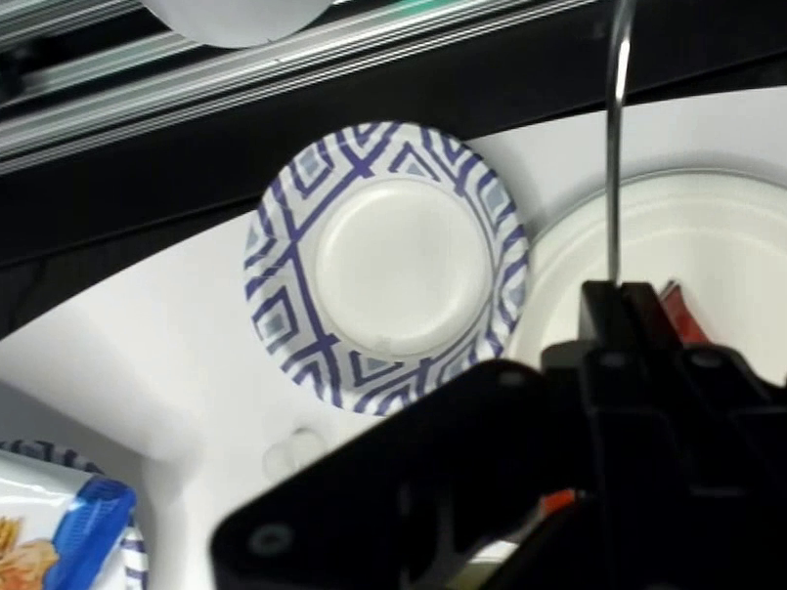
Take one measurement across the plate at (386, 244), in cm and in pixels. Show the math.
Actual size ≈ 14.9 cm
Opposite edges: (256, 330), (507, 193)
Size in pixels = √((507 - 256)² + (330 - 193)²) = 286 px
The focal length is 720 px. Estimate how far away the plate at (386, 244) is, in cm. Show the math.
Distance = focal length · actual size / size in pixels = 720 · 14.9 / 286 = 37.5 cm
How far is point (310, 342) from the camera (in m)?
0.39
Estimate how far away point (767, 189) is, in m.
0.36
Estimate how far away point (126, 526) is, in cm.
37.9
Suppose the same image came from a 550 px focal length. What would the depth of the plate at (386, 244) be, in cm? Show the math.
Distance = focal length · actual size / size in pixels = 550 · 14.9 / 286 = 28.7 cm
